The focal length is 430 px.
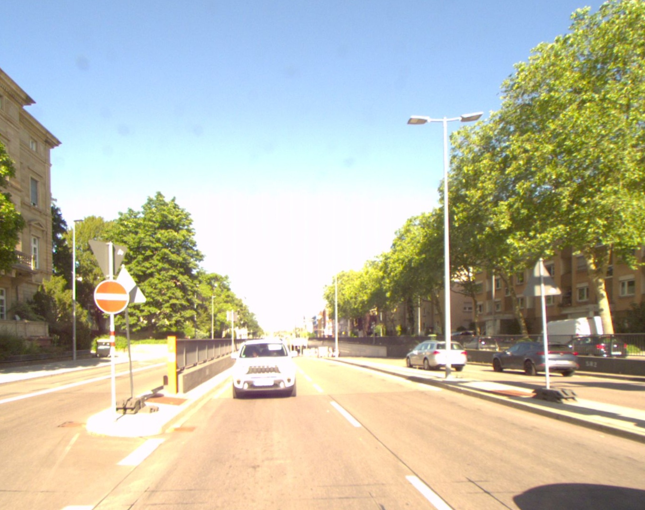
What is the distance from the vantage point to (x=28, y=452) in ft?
18.4

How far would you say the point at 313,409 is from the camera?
963 centimetres

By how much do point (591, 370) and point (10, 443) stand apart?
19.3 metres

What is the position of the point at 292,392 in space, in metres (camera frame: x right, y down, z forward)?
(-0.94, 4.03, 12.32)

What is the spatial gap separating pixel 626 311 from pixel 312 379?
3098 centimetres

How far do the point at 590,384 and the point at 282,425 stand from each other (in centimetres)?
1173

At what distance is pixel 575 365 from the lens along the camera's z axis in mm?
17673

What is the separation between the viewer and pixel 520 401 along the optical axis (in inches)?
372

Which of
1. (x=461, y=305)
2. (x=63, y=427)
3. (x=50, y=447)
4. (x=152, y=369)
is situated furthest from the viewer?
(x=461, y=305)

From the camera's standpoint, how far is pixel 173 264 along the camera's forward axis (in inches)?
1495

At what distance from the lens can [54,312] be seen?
26.4m

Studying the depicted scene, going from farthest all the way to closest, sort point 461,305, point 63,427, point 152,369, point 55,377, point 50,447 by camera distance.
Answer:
point 461,305 > point 152,369 > point 55,377 > point 63,427 > point 50,447

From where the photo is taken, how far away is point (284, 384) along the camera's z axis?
11893 millimetres

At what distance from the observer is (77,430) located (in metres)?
7.14

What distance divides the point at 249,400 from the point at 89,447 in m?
6.16

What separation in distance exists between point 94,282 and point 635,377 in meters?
46.7

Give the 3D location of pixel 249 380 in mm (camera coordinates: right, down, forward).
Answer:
(-1994, 3304, 11016)

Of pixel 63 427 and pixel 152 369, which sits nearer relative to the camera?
pixel 63 427

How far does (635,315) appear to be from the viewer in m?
33.2

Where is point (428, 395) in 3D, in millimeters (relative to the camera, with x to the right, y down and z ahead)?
(2776, 3762, 11566)

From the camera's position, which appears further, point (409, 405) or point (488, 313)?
point (488, 313)

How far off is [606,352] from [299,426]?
17.8 meters

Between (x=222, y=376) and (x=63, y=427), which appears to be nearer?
(x=63, y=427)
